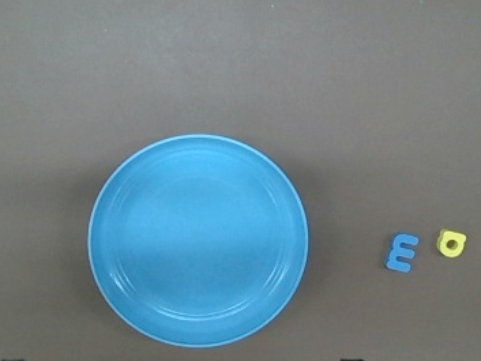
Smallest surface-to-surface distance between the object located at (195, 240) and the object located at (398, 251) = 8.5 centimeters
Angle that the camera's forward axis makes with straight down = 11°
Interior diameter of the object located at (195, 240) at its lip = 18.8 centimeters
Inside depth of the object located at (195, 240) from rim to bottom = 1.6 centimeters
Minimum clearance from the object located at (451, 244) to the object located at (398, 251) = 1.6 centimeters
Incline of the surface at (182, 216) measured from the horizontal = 1°
